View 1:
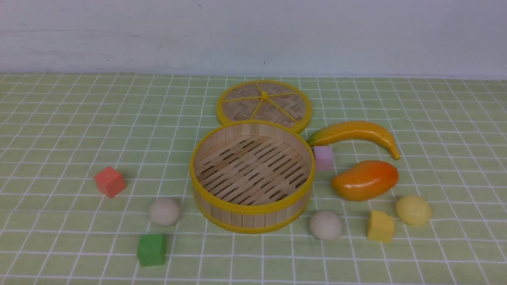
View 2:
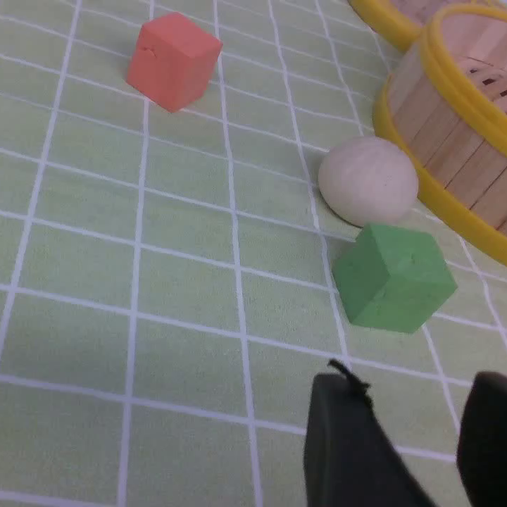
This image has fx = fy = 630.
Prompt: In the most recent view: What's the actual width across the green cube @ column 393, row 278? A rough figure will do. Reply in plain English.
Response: About 0.06 m, judging by the image.

